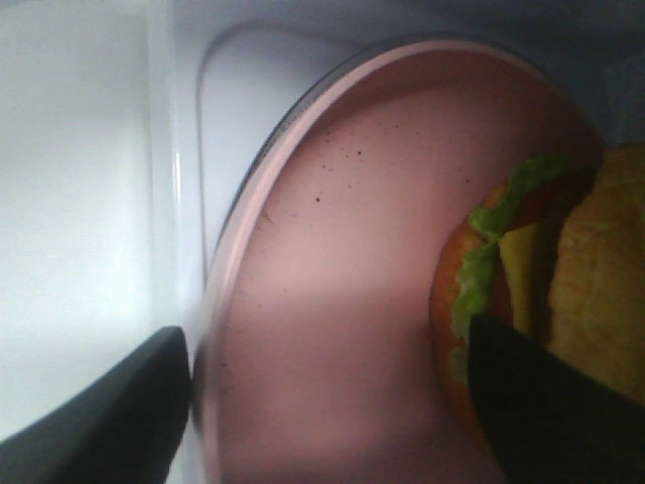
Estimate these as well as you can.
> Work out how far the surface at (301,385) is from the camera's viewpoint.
Approx. 15.6 cm
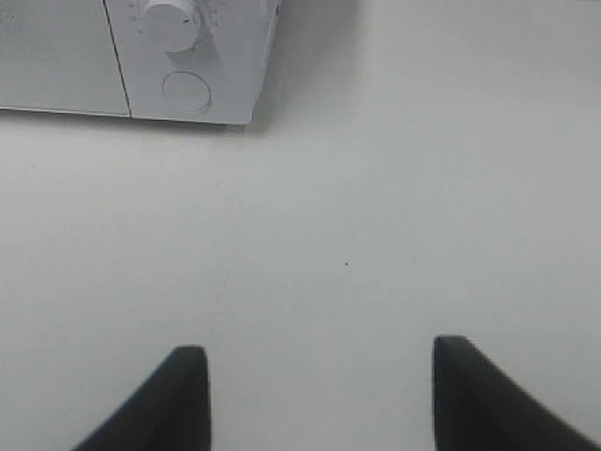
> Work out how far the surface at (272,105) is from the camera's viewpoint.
Approx. 56.2 cm
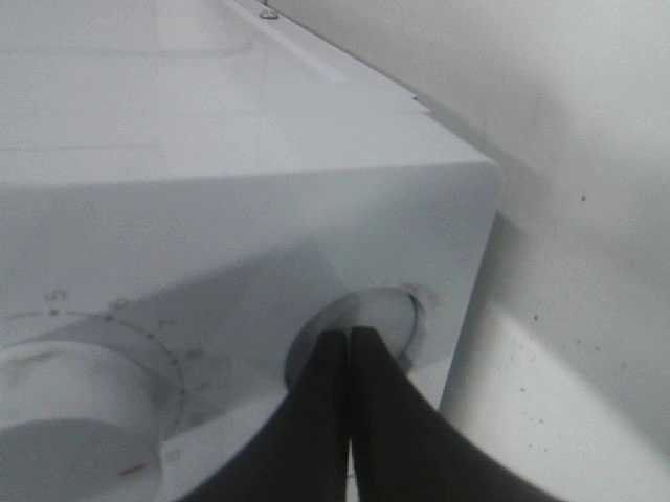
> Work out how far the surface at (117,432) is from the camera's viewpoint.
Approx. 8.2 cm
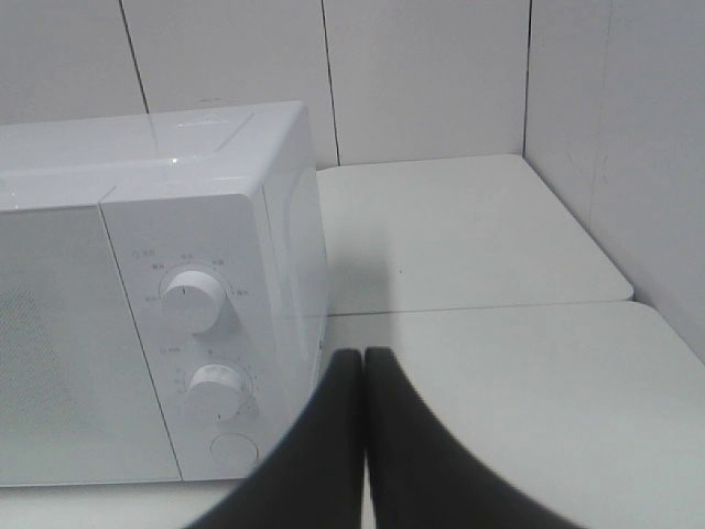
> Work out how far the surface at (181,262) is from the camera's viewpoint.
Approx. 34.4 cm
